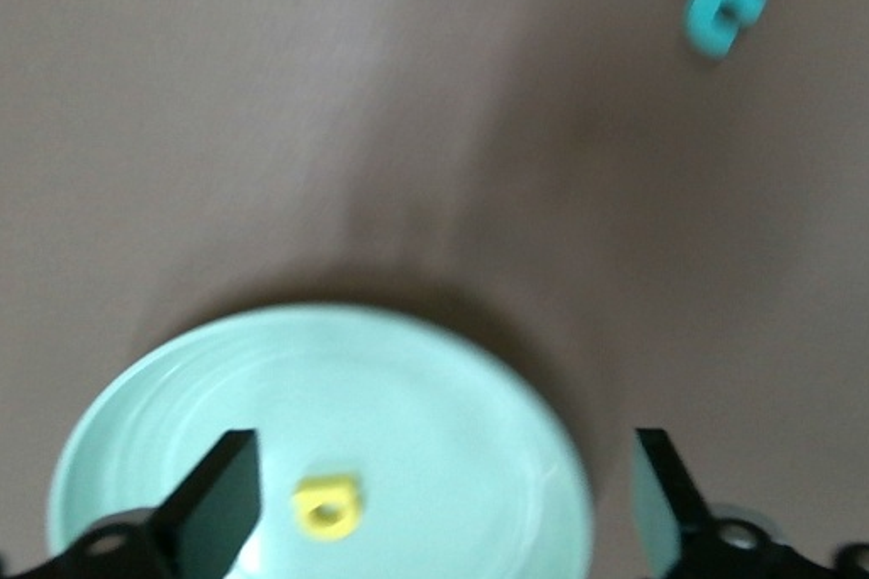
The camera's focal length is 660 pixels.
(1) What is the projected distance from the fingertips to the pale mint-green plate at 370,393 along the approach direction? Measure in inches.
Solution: 3.2 inches.
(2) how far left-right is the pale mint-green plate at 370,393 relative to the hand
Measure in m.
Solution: Left 0.035 meters.
